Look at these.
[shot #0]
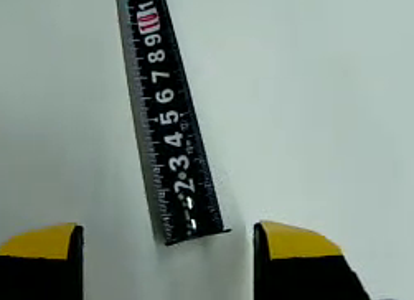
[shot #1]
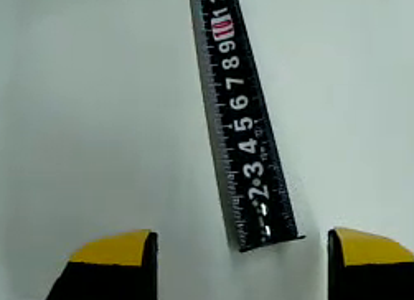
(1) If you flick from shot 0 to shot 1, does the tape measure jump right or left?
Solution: Right.
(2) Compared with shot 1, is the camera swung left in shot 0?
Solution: No.
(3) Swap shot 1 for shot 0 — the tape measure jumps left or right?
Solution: Left.
